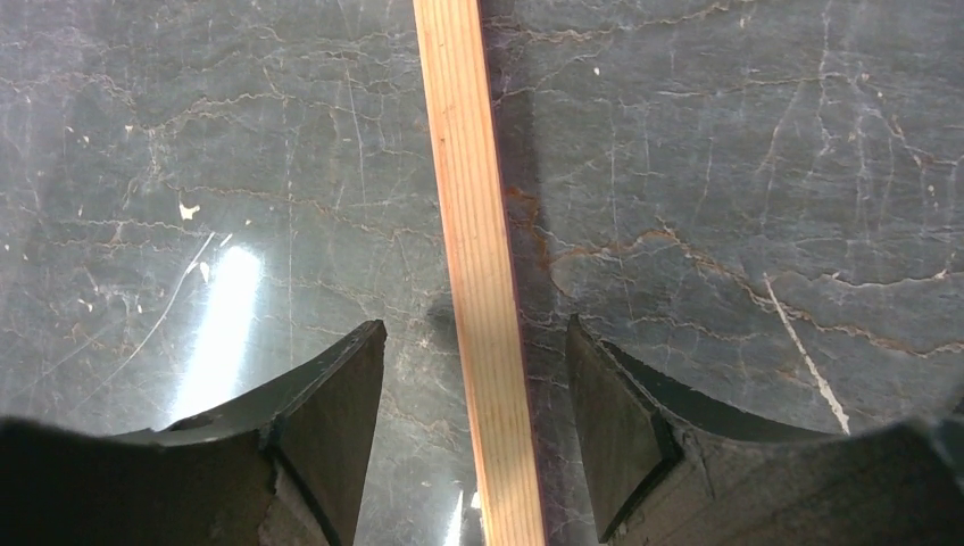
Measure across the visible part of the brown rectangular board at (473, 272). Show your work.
Real size ≈ 1.9 cm
Edge pixels: (450, 276), (511, 268)
Apparent size = √((511 - 450)² + (276 - 268)²) = 62 px
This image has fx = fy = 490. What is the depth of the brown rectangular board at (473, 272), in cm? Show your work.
Distance from the camera = focal length × real size / apparent size = 490 × 1.9 / 62 = 15.0 cm
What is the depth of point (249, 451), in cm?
6.2
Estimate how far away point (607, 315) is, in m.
0.150
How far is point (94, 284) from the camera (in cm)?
22.0
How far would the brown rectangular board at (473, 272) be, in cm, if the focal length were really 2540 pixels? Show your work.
Distance from the camera = focal length × real size / apparent size = 2540 × 1.9 / 62 = 77.8 cm
